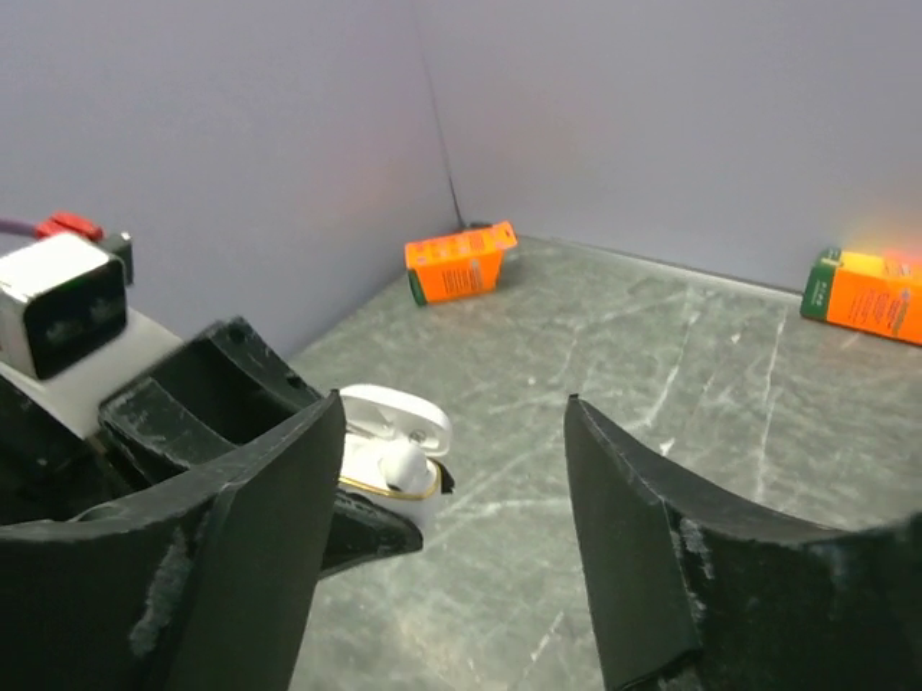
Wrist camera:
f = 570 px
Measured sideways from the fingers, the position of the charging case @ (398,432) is 24 millimetres left.
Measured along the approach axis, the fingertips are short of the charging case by 36 millimetres.
